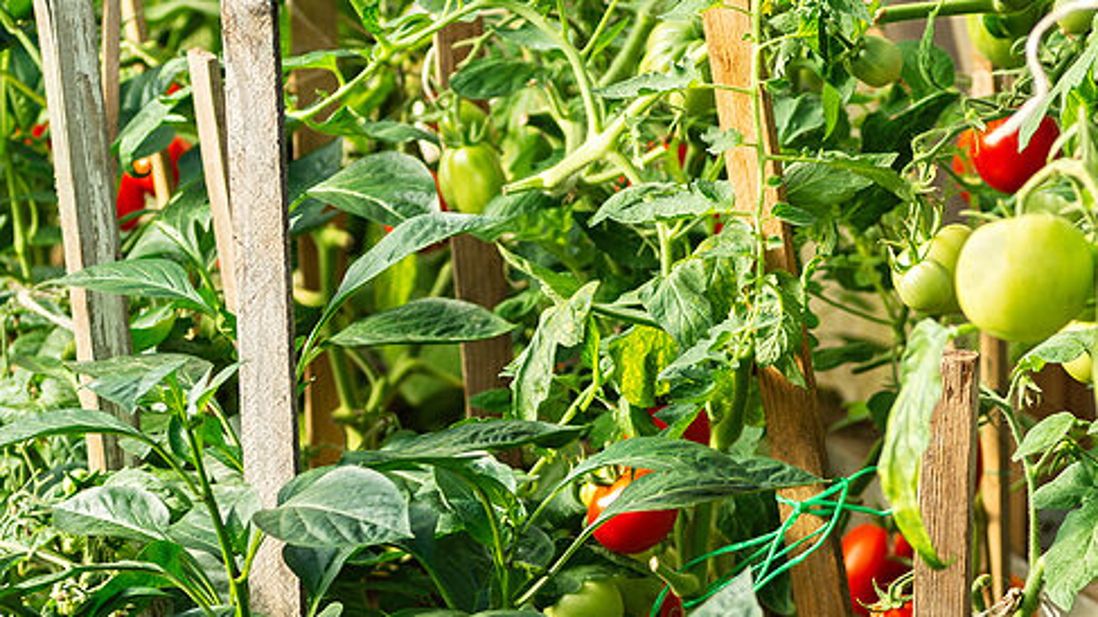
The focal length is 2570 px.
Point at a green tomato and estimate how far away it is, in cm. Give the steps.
Location: (1024, 275)
Opposite edges: (959, 302), (1092, 251)
Size in pixels = sqrt((1092 - 959)^2 + (302 - 251)^2) = 142 px
Actual size: about 6.4 cm
Distance = focal length * actual size / size in pixels = 2570 * 6.4 / 142 = 115.8 cm
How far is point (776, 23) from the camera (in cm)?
155.8
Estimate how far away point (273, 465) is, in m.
1.473
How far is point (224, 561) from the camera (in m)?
1.471
